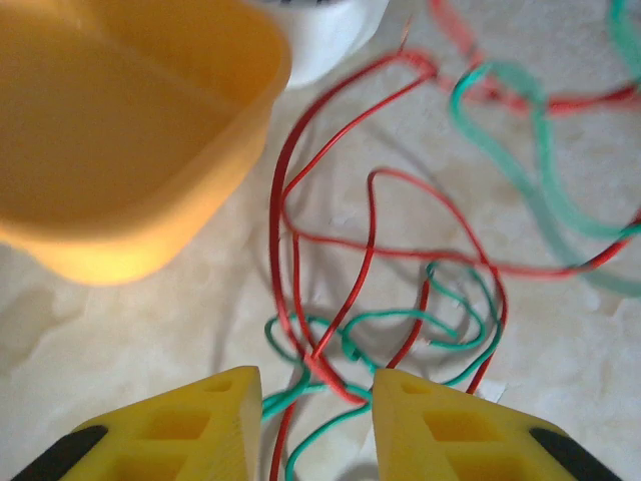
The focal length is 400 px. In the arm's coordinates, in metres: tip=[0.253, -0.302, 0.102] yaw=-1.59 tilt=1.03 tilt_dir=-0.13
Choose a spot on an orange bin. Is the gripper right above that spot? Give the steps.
Orange bin: at (136, 102)
Where the gripper would land: (280, 433)
Gap right in the image ≈ -0.097 m
Gap up in the image ≈ 0.179 m
Image right, in the arm's axes = (cos(yaw), sin(yaw)) = (cos(-1.59), sin(-1.59)) = (-0.019, -1.000)
Image up, in the arm's axes = (-sin(yaw), cos(yaw)) = (1.000, -0.019)
Move = gap right · image right + gap up · image up = -0.097 · (-0.019, -1.000) + 0.179 · (1.000, -0.019) = (0.181, 0.094) m
New position = tip + move = (0.253, -0.302) + (0.181, 0.094) = (0.434, -0.208) m
Distance to move = √(0.181² + 0.094²) = 0.204 m
Lined up (within 0.02 m)? 0.204 ≥ 0.02, so no
